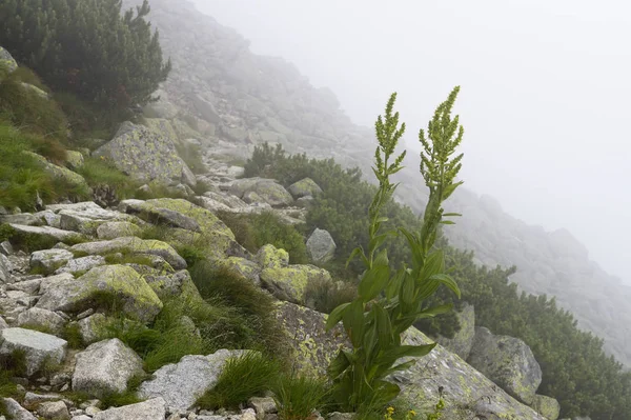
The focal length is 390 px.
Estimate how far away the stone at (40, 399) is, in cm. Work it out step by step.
Edge pixels: (23, 396), (61, 399)
Physical size ≈ 25.5 cm
Size in the image = √((61 - 23)² + (399 - 396)²) = 38 px
Depth = focal length × physical size / size in the image = 390 × 25.5 / 38 = 261.7 cm
